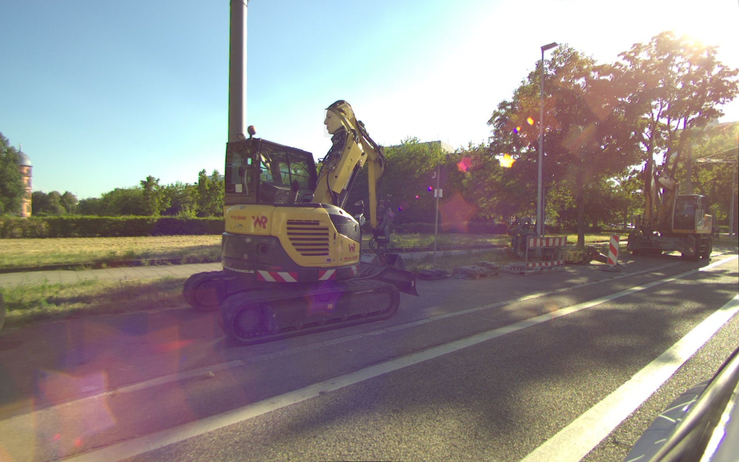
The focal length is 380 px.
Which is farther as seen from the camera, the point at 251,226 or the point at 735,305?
the point at 735,305

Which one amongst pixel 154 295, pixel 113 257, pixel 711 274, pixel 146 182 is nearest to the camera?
pixel 154 295

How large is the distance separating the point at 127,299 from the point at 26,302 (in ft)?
4.30

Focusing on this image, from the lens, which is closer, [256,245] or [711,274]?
[256,245]

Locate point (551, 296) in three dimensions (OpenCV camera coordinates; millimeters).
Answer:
(4183, 1504, 8531)

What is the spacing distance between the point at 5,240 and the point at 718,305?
1997 cm

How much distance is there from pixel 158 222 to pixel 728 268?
2344cm

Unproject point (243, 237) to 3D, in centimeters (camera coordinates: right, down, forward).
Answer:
(-169, 15, 535)

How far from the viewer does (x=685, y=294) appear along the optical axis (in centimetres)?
913

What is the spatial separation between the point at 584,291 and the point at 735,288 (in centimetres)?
430

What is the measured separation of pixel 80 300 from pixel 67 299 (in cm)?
25

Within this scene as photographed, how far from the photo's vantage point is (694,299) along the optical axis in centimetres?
828

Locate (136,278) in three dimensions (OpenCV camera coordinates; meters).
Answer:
(-4.87, 1.06, 8.18)

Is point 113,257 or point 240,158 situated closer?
point 240,158

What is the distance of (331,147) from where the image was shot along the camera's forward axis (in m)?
6.46

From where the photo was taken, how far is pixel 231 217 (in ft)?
18.4

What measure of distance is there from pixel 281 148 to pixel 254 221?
1171 millimetres

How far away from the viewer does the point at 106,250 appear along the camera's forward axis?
11.5 metres

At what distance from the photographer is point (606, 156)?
60.5 feet

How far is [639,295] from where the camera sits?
898 cm

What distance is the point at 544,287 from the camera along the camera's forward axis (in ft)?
30.8

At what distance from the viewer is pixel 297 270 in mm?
5249

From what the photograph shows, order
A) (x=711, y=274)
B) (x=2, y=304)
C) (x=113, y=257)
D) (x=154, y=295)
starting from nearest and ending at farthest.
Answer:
(x=2, y=304) < (x=154, y=295) < (x=113, y=257) < (x=711, y=274)
